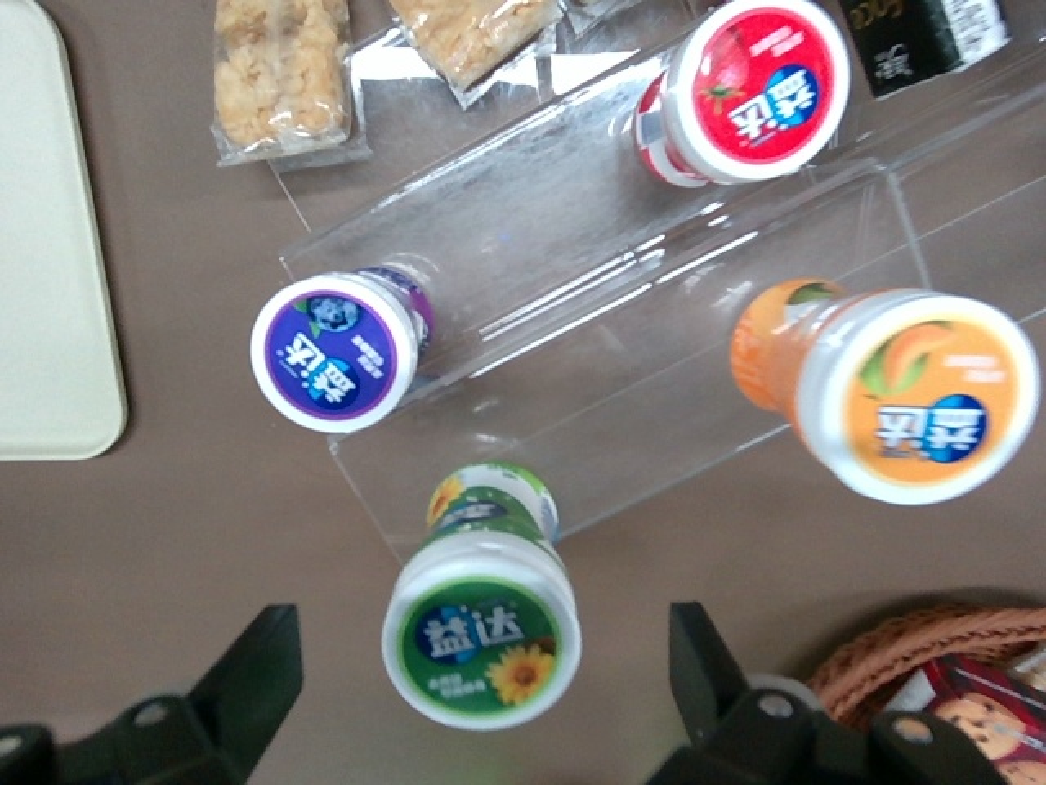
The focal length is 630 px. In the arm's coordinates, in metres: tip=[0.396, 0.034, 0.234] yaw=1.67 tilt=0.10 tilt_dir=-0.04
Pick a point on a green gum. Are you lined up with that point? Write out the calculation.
Green gum: at (481, 628)
Going straight down, the gripper lands at: (494, 585)
Error right in the image: about -0.004 m
Error up in the image: about -0.012 m
Image right, in the arm's axes = (cos(yaw), sin(yaw)) = (cos(1.67), sin(1.67)) = (-0.099, 0.995)
Image up, in the arm's axes = (-sin(yaw), cos(yaw)) = (-0.995, -0.099)
Move = error right * image right + error up * image up = -0.004 * (-0.099, 0.995) + (-0.012) * (-0.995, -0.099) = (0.012, -0.003) m
Goal = tip + move = (0.396, 0.034) + (0.012, -0.003) = (0.408, 0.031) m
Length of the move = sqrt(0.012^2 + (-0.003)^2) = 0.012 m
Lined up (within 0.02 m)? 0.012 < 0.02, so yes
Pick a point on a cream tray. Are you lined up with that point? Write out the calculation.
Cream tray: at (49, 244)
Going straight down, the gripper lands at: (494, 585)
Error right in the image: about -0.276 m
Error up in the image: about 0.097 m
Image right, in the arm's axes = (cos(yaw), sin(yaw)) = (cos(1.67), sin(1.67)) = (-0.099, 0.995)
Image up, in the arm's axes = (-sin(yaw), cos(yaw)) = (-0.995, -0.099)
Move = error right * image right + error up * image up = -0.276 * (-0.099, 0.995) + 0.097 * (-0.995, -0.099) = (-0.069, -0.284) m
Goal = tip + move = (0.396, 0.034) + (-0.069, -0.284) = (0.327, -0.250) m
Length of the move = sqrt((-0.069)^2 + (-0.284)^2) = 0.292 m
Lined up (within 0.02 m)? 0.292 >= 0.02, so no
